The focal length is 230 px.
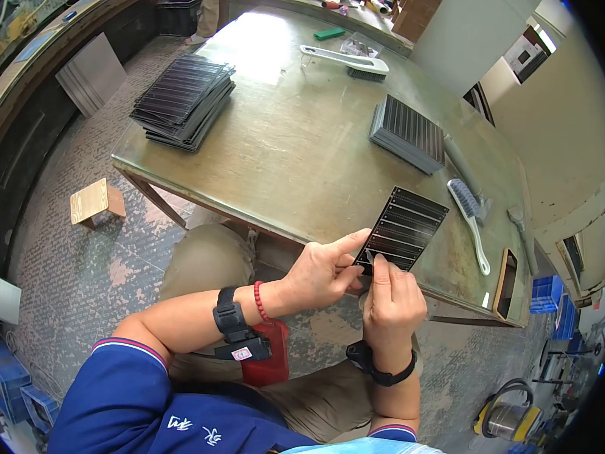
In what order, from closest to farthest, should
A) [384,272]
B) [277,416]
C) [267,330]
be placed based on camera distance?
[384,272] → [277,416] → [267,330]

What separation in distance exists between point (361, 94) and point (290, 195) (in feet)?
0.899

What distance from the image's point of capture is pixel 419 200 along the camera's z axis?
246 millimetres

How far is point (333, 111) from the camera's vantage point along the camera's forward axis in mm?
367

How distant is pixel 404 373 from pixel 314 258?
215mm

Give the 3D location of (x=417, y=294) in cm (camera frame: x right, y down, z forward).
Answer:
(13.7, 8.0, 24.2)

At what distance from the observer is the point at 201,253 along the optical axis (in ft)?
0.968

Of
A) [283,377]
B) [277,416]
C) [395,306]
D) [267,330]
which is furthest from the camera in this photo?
[267,330]

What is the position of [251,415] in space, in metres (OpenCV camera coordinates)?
(-0.064, 0.269, 0.244)

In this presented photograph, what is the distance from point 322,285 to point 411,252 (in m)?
0.138

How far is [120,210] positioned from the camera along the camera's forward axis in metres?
0.899

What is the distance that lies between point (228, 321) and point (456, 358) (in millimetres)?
1701

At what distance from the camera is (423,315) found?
0.777 feet

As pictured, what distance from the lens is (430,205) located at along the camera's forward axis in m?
0.251

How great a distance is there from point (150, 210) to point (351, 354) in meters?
1.085

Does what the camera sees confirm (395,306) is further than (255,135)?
No

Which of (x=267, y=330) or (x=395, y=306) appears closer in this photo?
(x=395, y=306)

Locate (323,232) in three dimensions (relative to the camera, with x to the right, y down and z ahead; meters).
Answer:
(0.029, 0.008, 0.312)

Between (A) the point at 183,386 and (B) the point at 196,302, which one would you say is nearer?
(B) the point at 196,302

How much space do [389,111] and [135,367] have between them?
0.488m

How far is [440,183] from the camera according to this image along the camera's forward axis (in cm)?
38.7

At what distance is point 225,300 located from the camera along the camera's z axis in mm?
260

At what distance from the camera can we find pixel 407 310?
0.224 m
